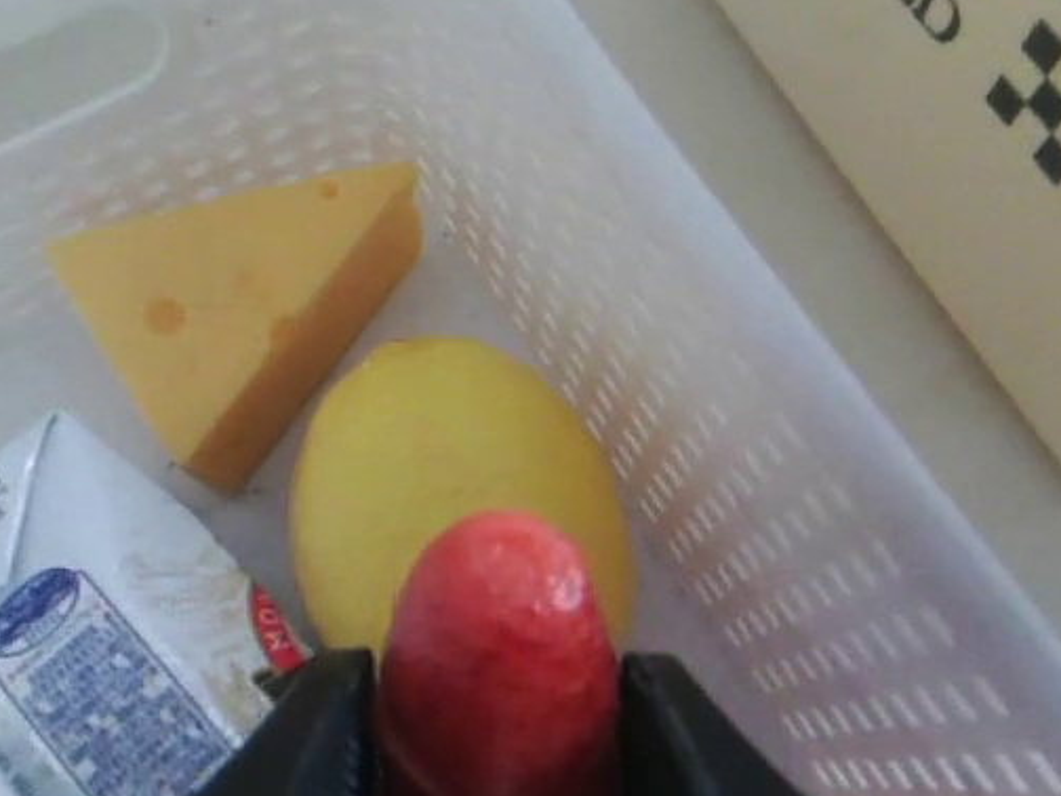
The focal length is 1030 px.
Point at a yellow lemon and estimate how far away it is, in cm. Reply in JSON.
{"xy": [455, 489], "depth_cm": 15.5}
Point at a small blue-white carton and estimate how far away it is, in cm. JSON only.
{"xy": [55, 645], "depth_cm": 14.9}
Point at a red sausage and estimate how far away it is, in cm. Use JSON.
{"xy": [502, 729], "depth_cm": 9.5}
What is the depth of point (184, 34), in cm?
17.9
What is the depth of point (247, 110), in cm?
20.0
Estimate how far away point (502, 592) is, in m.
0.10
